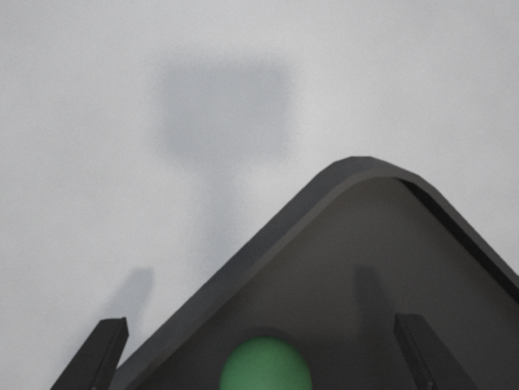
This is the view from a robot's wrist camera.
[request] Report the horizontal and vertical correction that brings the gripper in line with point (316, 333). Give it in inches. Format: JSON Positive means left and up.
[reply] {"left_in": -1.1, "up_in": -2.2}
[request] left or right for point (145, 367)
Format: JSON
[reply] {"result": "left"}
[request] Does point (230, 258) lie on the left-hand or right-hand side of the gripper? Format: JSON
[reply] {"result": "left"}
[request] Along the direction of approach, how far does the ball lie ahead of the tips in inches? Format: JSON
[reply] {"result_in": 1.0}
[request] how much do we shift the wrist sideways to center the fingers on the ball
Give it in inches. Format: JSON Count left as positive.
[reply] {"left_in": -0.1}
